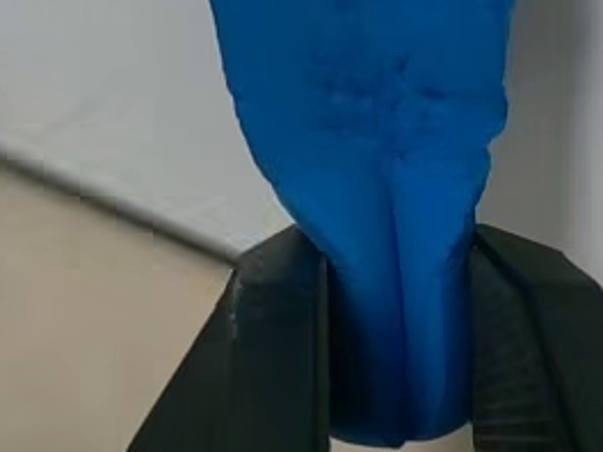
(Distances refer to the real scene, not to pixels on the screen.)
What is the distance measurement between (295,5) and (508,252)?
0.033 m

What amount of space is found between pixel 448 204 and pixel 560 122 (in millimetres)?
35

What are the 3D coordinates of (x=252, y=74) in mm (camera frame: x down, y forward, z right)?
(-16, 93, -5)

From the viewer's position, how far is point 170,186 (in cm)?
16.1

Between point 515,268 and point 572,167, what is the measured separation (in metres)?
0.045

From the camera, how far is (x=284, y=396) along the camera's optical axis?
0.068 meters

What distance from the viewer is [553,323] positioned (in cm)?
7.5

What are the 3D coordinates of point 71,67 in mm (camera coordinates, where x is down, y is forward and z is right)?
(-26, 147, -38)

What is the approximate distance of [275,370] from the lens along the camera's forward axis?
0.071 metres

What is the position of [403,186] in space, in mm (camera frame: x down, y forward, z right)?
(-4, 93, 10)

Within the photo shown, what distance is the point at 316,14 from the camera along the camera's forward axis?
0.092 meters

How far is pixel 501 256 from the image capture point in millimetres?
88

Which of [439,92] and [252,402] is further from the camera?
[439,92]

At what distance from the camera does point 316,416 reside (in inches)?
2.64

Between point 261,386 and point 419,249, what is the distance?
2.9 cm

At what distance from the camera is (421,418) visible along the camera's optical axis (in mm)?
93

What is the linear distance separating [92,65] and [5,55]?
0.058 ft

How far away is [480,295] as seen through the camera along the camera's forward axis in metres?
0.089
